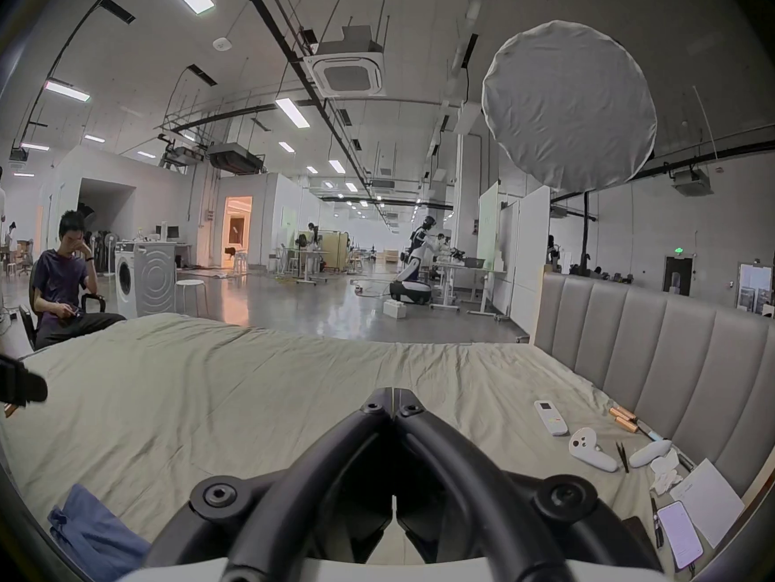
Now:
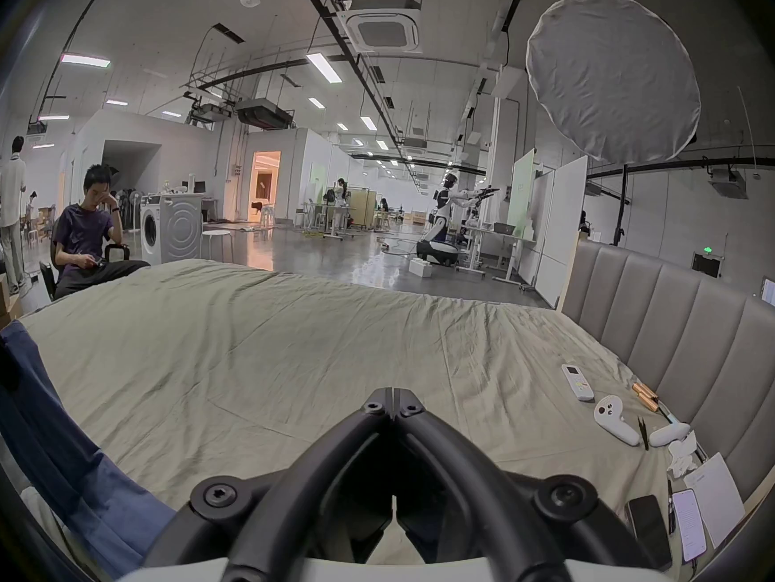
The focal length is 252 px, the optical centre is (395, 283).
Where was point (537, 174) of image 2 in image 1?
[503, 205]
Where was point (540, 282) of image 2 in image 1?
[515, 311]
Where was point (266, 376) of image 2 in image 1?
[245, 440]
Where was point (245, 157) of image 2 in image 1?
[217, 202]
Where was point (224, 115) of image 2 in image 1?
[197, 159]
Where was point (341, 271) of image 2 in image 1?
[316, 317]
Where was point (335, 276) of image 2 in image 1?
[310, 324]
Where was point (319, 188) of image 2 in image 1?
[291, 232]
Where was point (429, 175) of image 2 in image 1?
[399, 213]
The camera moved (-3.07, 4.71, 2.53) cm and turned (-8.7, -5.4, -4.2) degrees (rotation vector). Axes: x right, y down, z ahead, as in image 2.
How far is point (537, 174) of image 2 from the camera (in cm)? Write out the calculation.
In image 1: (503, 205)
Lens distortion: too large to triangulate
Estimated depth ≈ 360.5 cm
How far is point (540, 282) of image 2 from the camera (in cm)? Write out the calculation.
In image 1: (515, 311)
Lens distortion: too large to triangulate
Estimated depth ≈ 302.3 cm
